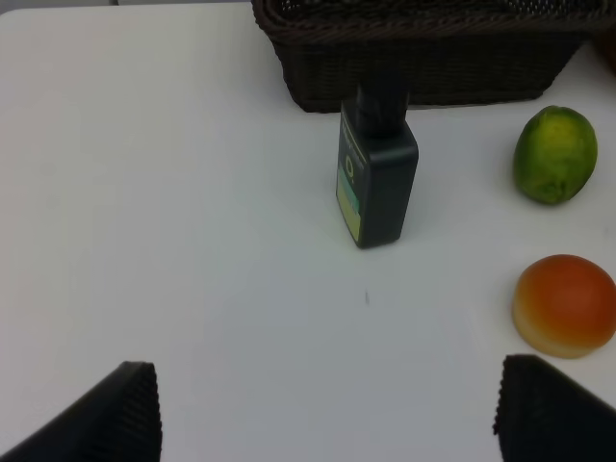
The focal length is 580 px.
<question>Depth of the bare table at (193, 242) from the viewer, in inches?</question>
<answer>17</answer>
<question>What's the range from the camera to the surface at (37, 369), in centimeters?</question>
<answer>37</answer>
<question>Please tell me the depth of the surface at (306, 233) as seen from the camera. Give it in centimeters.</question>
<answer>44</answer>
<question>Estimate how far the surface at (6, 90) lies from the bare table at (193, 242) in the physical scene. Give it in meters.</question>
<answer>0.25</answer>
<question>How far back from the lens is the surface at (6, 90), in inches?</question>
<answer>21</answer>
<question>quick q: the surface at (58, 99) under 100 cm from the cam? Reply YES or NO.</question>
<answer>YES.</answer>
